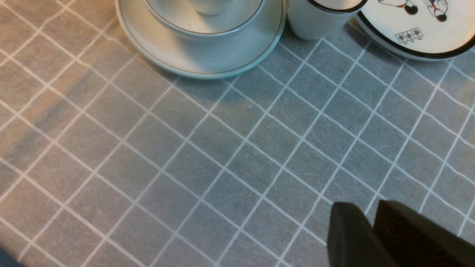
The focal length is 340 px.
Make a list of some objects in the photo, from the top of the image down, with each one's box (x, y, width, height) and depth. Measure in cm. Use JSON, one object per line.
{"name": "white plate", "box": [116, 0, 170, 79], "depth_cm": 36.1}
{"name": "white plate with black rim", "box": [357, 0, 118, 61], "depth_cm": 41.7}
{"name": "white bowl", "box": [143, 0, 123, 42], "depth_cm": 33.5}

